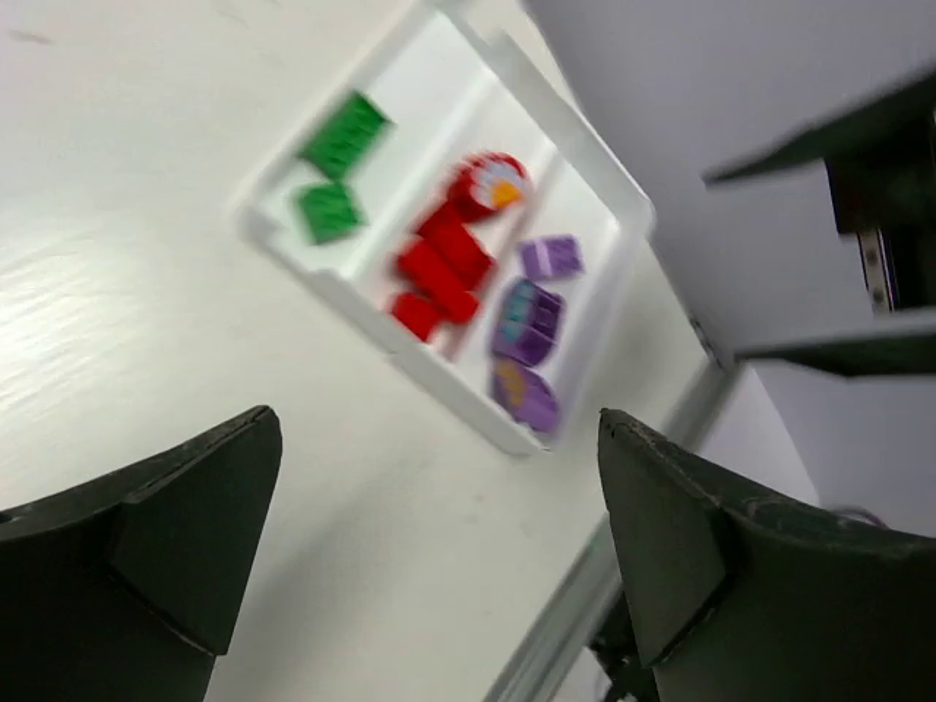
Prompt: Please estimate how far the purple brick at (550, 256) lies ahead of the gripper tips along its pointing axis. Give it in inches.
Response: 10.8 inches

Prompt: How far off is the white three-compartment plastic tray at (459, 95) from the hand's fingertips? Give it in inches.
Response: 14.9 inches

Prompt: With 3 inches more along my pointing direction, would I still be short of the red lego at (414, 310)? Return a boolean.
Response: true

Prompt: Lateral shift needed to align the end effector with the purple brick at (550, 256)? Give it in inches.
Response: right 3.1 inches

